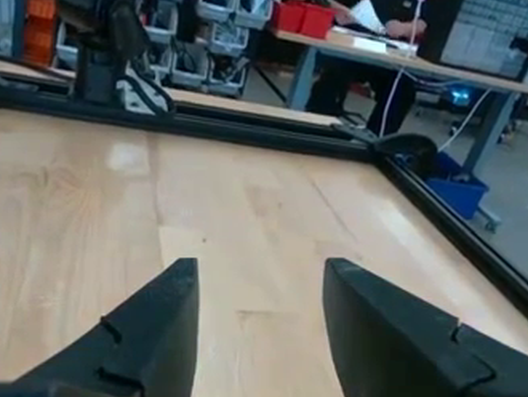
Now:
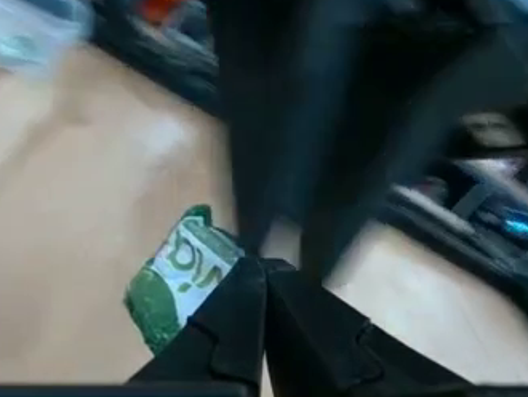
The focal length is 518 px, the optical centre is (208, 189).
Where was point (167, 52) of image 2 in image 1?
[16, 81]
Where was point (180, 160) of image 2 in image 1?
[42, 163]
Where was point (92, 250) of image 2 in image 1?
out of view
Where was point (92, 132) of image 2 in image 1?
out of view
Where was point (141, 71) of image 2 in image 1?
out of view
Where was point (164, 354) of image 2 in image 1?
on the gripper
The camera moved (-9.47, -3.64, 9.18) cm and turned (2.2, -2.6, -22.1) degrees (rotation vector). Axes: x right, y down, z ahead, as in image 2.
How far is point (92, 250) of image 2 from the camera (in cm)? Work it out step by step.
Match in image 1: out of view, so can't triangulate
Depth ≈ 25.1 cm
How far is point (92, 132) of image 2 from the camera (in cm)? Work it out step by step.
Match in image 1: out of view, so can't triangulate
Depth ≈ 34.7 cm
